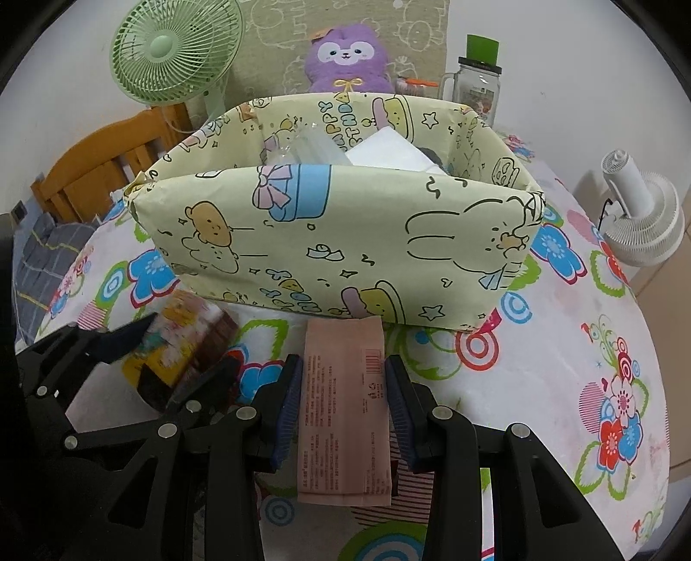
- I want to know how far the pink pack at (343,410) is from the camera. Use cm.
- 10.5 cm
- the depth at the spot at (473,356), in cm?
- 14.2 cm
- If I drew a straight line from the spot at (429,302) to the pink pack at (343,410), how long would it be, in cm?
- 6.5 cm
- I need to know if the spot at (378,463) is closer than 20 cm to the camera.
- yep
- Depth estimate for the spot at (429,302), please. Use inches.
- 4.9 in
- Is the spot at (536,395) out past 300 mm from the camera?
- nope
